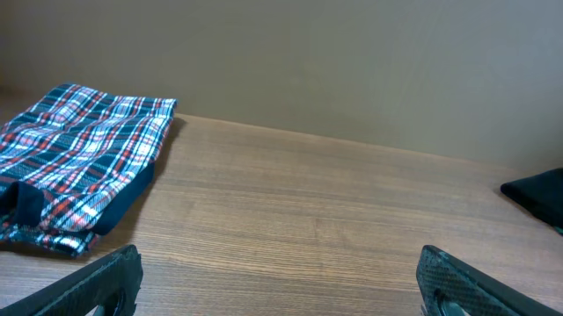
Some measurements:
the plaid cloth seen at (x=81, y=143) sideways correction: Left 28.6 cm
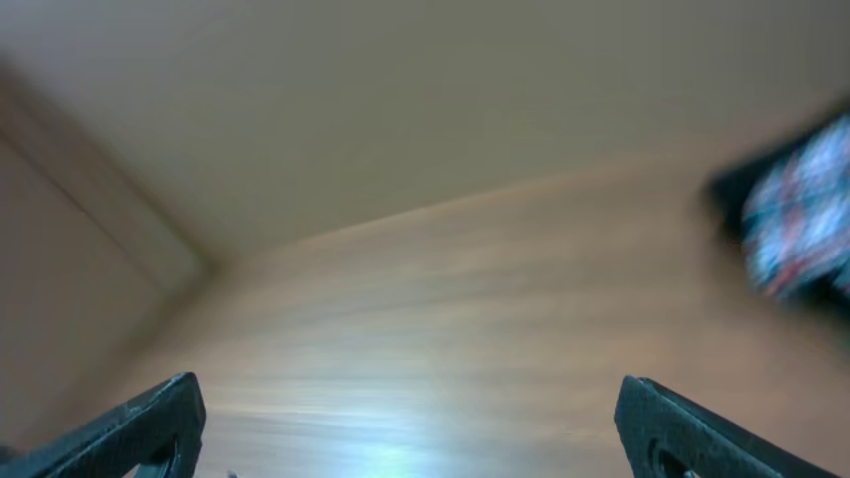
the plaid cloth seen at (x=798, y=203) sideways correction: Right 24.7 cm
